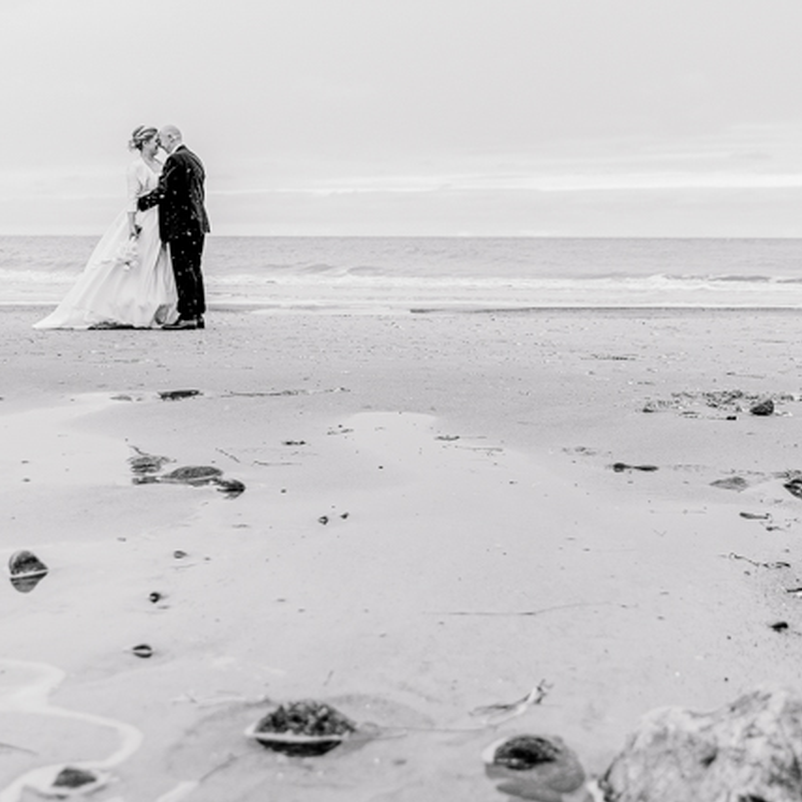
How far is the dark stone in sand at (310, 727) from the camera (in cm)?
221.3
